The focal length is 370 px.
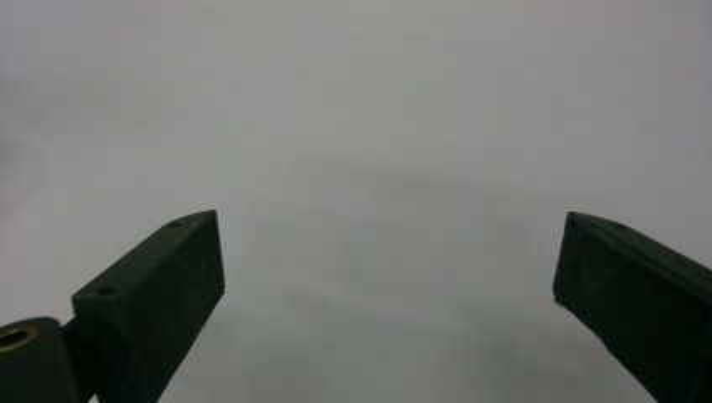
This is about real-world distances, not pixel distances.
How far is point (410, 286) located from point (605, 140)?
124 millimetres

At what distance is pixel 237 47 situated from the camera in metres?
0.22

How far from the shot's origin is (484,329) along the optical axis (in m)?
0.12

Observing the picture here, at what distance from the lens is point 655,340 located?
0.07m

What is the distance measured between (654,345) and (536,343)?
0.05 meters

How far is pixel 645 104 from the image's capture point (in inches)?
7.45

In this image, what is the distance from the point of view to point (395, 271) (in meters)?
0.14

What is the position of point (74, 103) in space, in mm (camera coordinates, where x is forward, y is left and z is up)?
(188, 146, 51)

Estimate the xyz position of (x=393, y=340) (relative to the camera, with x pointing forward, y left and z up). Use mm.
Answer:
(120, -13, -46)

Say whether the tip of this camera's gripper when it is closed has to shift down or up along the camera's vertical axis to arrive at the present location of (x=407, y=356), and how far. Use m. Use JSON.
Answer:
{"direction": "down", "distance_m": 0.043}

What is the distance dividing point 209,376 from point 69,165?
0.12 meters

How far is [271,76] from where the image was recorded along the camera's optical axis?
0.20 metres

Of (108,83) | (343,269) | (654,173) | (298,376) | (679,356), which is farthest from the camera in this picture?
(108,83)

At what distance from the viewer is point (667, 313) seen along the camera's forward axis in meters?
0.06

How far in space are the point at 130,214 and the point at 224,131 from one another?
5.5 cm

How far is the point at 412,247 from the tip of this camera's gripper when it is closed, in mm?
34

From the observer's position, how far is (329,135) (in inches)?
6.86

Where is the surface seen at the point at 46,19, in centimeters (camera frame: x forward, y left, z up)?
(25.2, 21.4, 12.6)

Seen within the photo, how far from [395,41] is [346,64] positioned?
43 mm

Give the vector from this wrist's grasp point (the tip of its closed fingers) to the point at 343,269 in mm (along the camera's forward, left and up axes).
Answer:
(22, 13, -19)

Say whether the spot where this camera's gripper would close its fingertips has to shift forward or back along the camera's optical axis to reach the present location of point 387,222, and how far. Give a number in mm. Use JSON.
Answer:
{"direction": "forward", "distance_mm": 35}

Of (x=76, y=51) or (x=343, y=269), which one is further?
(x=76, y=51)

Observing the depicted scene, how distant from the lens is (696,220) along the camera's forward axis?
0.14m

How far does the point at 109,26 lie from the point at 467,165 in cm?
25.1

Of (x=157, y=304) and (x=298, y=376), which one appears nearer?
(x=157, y=304)

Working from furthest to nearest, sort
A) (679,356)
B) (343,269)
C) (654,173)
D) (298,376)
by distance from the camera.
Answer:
(654,173), (343,269), (298,376), (679,356)
